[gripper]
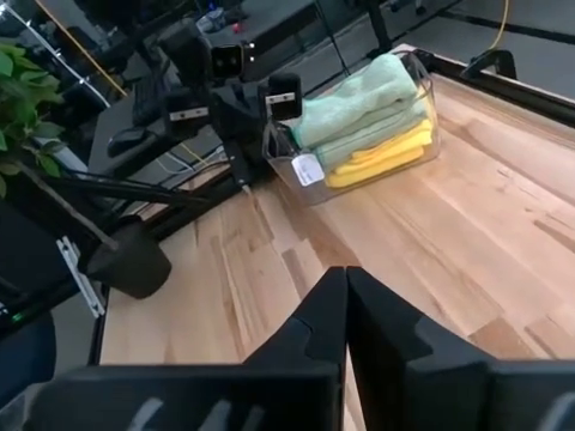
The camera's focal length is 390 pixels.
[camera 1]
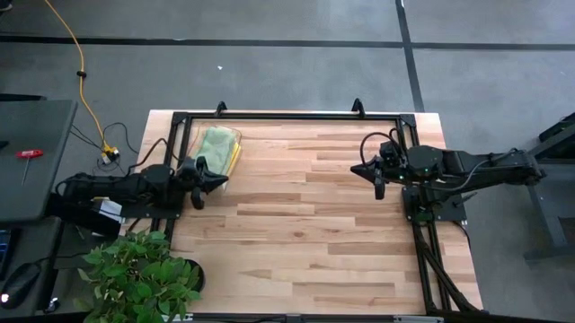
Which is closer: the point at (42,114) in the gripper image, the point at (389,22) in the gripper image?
point at (42,114) in the gripper image
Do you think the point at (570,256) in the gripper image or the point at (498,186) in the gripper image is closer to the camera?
point at (570,256) in the gripper image
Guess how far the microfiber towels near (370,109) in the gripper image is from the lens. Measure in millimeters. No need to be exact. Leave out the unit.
541
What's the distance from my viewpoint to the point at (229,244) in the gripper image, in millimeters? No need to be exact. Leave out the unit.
661
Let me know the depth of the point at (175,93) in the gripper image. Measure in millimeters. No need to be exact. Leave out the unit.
527
